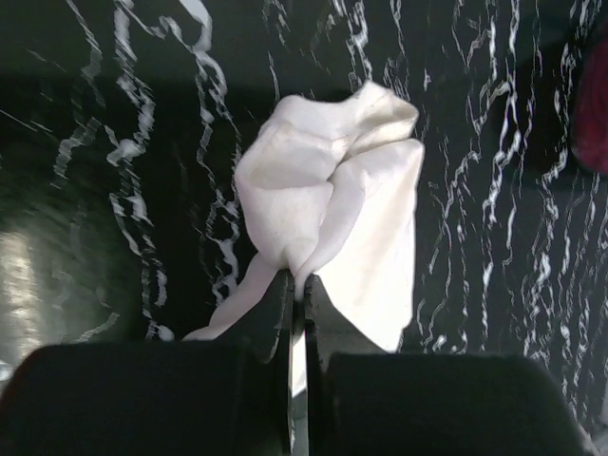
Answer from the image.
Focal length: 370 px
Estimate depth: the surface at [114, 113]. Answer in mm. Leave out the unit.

235

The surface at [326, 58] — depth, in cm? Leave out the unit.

29.8

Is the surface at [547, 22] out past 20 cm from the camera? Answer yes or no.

Yes.

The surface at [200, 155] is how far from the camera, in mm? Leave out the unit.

265

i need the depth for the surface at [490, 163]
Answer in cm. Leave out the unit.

41.6

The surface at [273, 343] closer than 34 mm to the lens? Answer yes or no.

No.

